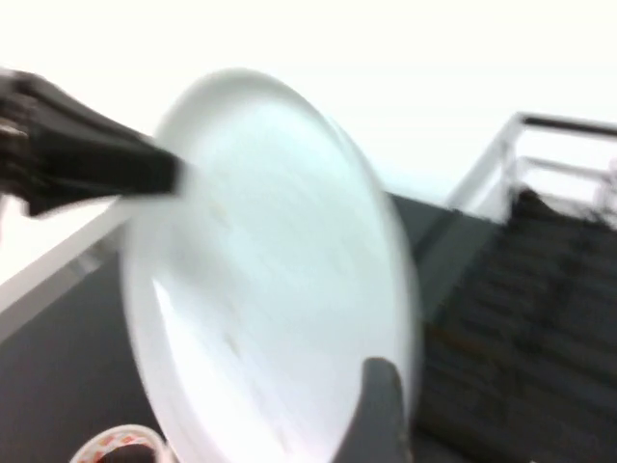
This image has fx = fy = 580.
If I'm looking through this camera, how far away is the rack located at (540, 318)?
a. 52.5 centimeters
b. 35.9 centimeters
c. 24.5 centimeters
a. 52.5 centimeters
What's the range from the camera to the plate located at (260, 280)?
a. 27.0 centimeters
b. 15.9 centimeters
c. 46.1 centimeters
a. 27.0 centimeters
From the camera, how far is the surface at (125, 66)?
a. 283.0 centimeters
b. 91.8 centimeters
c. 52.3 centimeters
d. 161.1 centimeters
b. 91.8 centimeters
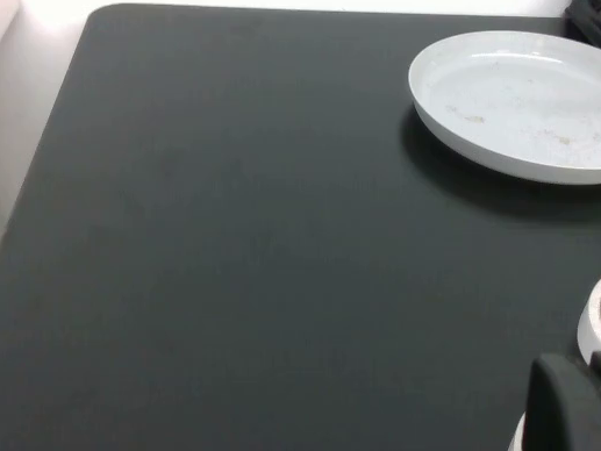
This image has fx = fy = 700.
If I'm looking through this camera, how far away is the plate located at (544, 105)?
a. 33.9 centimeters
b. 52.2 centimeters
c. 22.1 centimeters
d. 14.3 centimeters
b. 52.2 centimeters
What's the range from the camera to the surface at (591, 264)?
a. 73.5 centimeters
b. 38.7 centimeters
b. 38.7 centimeters
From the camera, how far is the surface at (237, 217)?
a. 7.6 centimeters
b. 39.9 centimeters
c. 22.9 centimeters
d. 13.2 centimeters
b. 39.9 centimeters
